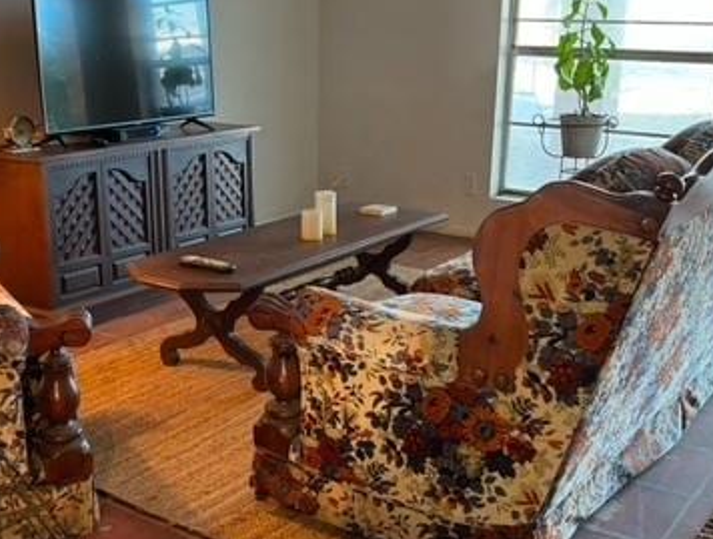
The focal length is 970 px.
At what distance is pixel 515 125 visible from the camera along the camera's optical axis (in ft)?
18.0

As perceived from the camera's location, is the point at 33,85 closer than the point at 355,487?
No

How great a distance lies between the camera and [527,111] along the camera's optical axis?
544 centimetres

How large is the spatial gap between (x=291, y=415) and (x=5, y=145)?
223 cm

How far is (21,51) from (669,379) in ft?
9.82

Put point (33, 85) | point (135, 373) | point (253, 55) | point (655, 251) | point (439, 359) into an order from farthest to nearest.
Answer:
point (253, 55)
point (33, 85)
point (135, 373)
point (439, 359)
point (655, 251)

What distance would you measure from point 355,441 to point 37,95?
262 centimetres

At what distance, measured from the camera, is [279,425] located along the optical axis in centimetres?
250

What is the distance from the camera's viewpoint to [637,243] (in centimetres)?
183

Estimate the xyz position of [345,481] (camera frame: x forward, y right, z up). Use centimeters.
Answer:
(241, -3, -53)

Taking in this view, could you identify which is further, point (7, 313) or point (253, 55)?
point (253, 55)

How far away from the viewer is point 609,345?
6.35ft

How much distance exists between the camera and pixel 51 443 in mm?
2298

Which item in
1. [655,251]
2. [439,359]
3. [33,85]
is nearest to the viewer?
[655,251]

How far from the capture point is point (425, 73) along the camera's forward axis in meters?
5.58

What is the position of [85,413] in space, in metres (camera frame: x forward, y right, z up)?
(3.17, -0.90, -0.48)

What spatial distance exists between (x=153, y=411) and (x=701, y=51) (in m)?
3.27

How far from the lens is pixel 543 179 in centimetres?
554

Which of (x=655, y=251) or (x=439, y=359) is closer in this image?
(x=655, y=251)

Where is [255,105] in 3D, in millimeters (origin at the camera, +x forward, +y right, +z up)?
(5507, -579, 936)

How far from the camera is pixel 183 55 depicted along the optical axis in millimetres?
4481

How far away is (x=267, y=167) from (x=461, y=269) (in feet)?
9.21

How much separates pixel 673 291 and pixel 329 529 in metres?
1.02
